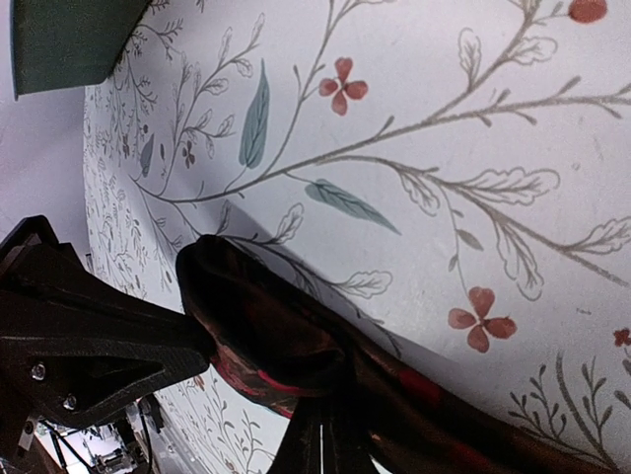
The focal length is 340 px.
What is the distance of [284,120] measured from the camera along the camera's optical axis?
0.303ft

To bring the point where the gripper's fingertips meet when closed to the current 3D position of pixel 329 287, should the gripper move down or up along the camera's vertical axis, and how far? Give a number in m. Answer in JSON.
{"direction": "up", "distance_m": 0.038}

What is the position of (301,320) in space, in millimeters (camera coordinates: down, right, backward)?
(23, -4, -91)

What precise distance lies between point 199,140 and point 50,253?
0.248ft

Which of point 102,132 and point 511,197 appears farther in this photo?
point 102,132

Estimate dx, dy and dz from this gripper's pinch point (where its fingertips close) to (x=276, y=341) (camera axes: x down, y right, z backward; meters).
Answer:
(-0.022, -0.013, -0.001)

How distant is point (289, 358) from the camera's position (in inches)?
3.55

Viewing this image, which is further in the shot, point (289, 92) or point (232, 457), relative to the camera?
point (232, 457)

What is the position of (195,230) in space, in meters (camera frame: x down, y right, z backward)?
(-0.002, -0.054, -0.144)

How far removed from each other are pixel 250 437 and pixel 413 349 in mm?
125

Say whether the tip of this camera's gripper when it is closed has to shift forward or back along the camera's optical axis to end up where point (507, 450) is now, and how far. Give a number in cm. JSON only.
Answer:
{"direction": "back", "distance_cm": 3.5}

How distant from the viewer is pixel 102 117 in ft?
0.852

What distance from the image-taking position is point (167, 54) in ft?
0.464

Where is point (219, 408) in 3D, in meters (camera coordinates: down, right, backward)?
(0.101, -0.057, -0.173)

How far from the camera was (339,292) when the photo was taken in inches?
3.54

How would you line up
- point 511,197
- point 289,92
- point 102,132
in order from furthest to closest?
point 102,132
point 289,92
point 511,197

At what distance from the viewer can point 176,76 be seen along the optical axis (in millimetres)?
136

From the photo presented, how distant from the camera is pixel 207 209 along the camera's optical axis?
13.3cm

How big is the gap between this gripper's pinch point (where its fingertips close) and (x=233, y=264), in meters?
0.055

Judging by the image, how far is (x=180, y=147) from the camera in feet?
0.467

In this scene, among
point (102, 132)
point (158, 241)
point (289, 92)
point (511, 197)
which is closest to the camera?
point (511, 197)

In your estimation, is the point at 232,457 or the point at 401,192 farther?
the point at 232,457

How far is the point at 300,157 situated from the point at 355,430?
0.072m

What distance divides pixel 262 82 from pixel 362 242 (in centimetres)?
5.8

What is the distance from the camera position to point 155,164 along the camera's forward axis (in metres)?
0.168

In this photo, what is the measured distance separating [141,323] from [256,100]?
79 mm

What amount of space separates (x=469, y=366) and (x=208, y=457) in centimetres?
25.5
